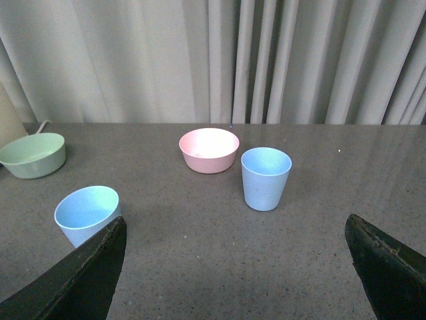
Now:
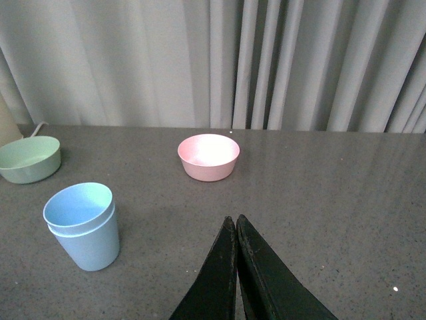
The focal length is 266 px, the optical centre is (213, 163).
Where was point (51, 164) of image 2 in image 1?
[56, 159]
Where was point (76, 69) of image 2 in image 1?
[78, 67]
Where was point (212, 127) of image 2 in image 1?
[212, 121]
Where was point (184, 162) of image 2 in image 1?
[185, 155]
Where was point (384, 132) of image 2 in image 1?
[381, 124]
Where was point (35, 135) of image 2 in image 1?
[40, 132]
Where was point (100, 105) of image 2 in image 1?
[102, 103]
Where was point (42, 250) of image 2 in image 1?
[50, 240]
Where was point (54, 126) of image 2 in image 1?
[58, 124]
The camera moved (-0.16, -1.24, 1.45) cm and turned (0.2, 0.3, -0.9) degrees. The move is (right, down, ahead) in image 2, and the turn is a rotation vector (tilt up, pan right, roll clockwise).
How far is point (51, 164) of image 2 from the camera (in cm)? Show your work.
Same point in image 1: (56, 159)
Lens distortion: small
Without the rotation = (56, 159) rotated by (-0.2, -0.3, 0.9) degrees = (54, 157)
Disparity in y = 157 - 164 = -7 px, too small to triangulate
Depth ≈ 52.5 cm
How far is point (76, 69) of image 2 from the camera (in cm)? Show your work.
Same point in image 1: (78, 67)
Lens distortion: small
Without the rotation = (78, 67) rotated by (-0.2, -0.3, 0.9) degrees = (78, 66)
Disparity in y = 66 - 69 = -3 px, too small to triangulate
Depth ≈ 64.9 cm
